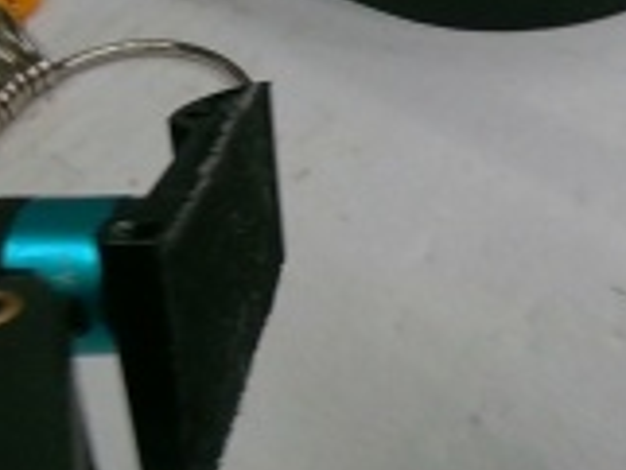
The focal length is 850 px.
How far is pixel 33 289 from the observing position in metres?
0.079

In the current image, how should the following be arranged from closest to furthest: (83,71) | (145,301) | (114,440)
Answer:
(145,301)
(114,440)
(83,71)

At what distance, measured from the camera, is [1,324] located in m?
0.075

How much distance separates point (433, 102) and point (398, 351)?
7.7 cm

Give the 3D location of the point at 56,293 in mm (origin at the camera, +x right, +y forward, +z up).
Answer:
(-22, 80, -5)

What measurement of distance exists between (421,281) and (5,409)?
5.25 inches

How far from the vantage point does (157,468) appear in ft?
0.272

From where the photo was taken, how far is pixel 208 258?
0.086 metres

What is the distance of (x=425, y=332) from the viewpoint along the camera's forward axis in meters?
0.182

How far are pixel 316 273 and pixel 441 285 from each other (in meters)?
0.029

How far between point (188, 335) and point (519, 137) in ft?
0.490

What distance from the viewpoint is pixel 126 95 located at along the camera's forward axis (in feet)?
0.824

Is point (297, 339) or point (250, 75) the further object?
point (250, 75)

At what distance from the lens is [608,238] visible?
7.34 inches

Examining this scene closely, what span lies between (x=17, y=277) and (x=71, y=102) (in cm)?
18.2

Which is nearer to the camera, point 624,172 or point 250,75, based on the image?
point 624,172

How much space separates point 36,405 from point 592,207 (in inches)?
6.08

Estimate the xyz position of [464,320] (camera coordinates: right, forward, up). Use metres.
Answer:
(0.033, 0.181, -0.018)

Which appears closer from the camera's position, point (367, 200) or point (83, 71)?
point (367, 200)

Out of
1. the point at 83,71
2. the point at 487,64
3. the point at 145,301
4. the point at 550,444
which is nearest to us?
the point at 145,301

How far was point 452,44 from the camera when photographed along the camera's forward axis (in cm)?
23.9

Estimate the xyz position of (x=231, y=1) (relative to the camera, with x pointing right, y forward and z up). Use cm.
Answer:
(-2.5, 27.1, 7.4)

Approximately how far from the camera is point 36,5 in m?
0.290
